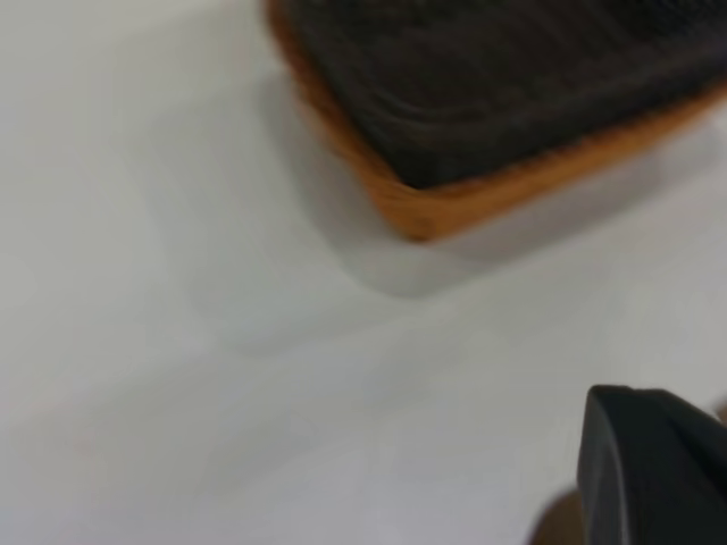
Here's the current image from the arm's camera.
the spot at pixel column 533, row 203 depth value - 49.2cm
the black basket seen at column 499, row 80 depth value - 49.3cm
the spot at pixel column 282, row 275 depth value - 44.9cm
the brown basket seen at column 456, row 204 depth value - 38.5cm
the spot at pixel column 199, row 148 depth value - 49.1cm
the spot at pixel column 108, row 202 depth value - 46.3cm
